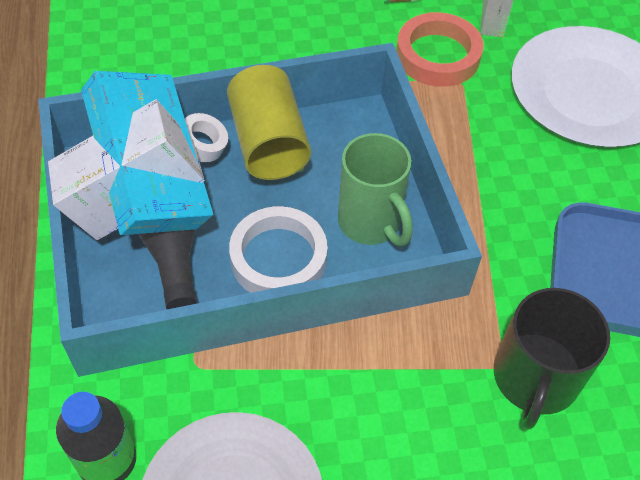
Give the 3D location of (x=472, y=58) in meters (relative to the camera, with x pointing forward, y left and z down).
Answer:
(1.050, -0.186, -0.222)

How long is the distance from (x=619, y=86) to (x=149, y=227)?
608 mm

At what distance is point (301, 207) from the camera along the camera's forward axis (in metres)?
0.944

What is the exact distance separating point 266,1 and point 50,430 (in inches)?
24.47

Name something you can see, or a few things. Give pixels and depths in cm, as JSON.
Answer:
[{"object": "bottle", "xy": [95, 438], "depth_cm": 69.9}]

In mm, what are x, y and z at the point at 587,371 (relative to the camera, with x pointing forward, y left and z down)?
(748, -233, 115)

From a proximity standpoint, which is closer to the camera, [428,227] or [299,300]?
[299,300]

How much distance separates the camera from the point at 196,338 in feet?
2.703

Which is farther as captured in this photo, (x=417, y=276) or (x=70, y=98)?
(x=70, y=98)

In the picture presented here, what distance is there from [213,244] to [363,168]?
0.587ft

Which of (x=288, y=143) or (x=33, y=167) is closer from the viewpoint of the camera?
(x=288, y=143)

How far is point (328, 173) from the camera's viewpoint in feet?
3.188

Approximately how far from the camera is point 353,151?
87.8 cm

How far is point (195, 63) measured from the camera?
1.067 metres

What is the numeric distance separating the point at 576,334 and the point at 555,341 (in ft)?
0.118

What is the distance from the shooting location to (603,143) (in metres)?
0.988

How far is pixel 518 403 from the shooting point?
0.817m

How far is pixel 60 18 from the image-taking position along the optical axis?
110.5 cm
